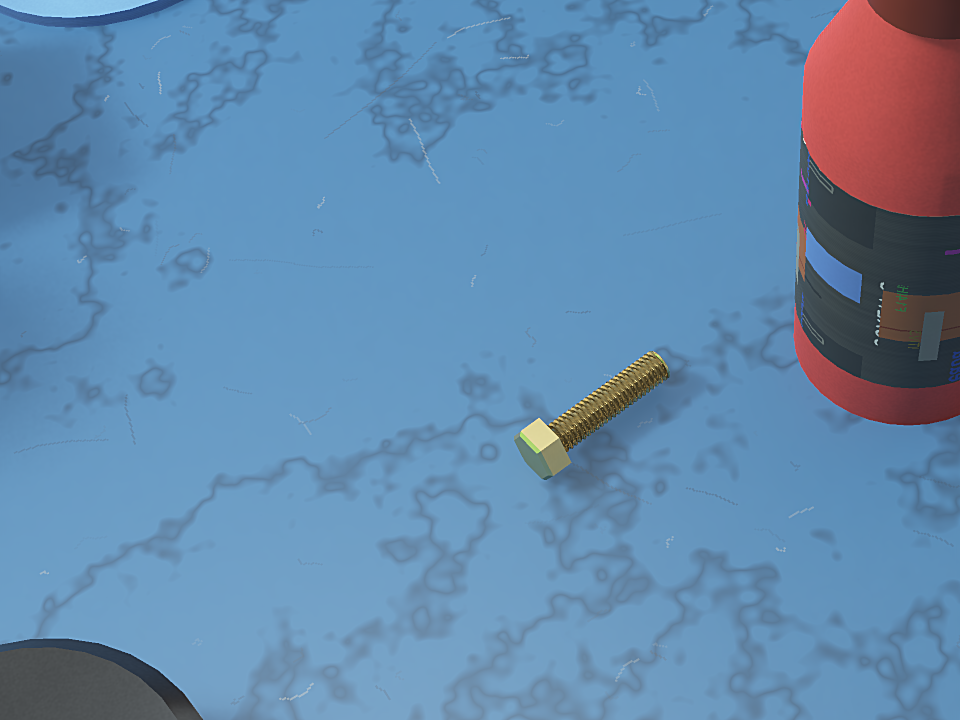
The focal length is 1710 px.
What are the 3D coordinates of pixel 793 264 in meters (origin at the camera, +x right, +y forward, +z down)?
(0.077, 0.419, -0.023)

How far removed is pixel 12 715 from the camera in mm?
335

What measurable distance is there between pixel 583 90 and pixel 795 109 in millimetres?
57

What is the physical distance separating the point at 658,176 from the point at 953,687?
0.155m

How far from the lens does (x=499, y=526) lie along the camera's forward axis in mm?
387

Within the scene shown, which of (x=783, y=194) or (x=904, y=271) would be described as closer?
(x=904, y=271)

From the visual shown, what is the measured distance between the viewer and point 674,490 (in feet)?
1.268

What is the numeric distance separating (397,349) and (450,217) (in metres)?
0.043

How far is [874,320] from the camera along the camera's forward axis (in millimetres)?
361

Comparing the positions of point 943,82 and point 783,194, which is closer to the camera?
point 943,82

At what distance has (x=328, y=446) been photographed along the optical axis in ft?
1.330

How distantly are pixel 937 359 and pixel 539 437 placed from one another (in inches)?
3.48

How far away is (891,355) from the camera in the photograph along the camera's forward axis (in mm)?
368

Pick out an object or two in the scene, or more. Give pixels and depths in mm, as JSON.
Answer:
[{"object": "bolt", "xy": [588, 416], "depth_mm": 391}]

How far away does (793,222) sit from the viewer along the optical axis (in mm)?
427

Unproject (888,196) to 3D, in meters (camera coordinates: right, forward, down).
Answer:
(0.078, 0.329, -0.031)

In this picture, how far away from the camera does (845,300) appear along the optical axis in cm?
36.2

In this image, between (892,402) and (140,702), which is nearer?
(140,702)
